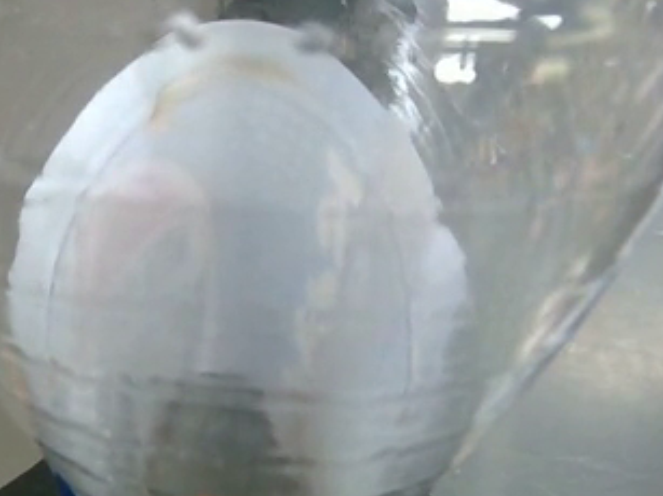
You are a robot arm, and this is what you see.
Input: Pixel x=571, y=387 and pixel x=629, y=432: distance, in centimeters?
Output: Around 4.5 centimeters.
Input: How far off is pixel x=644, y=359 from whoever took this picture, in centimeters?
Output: 55.0 centimeters.
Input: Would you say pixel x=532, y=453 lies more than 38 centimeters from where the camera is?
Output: yep
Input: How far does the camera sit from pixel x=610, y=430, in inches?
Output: 20.6 inches from the camera.
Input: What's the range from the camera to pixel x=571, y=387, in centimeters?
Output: 52.5 centimeters, roughly.
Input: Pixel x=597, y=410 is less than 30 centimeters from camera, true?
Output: nope
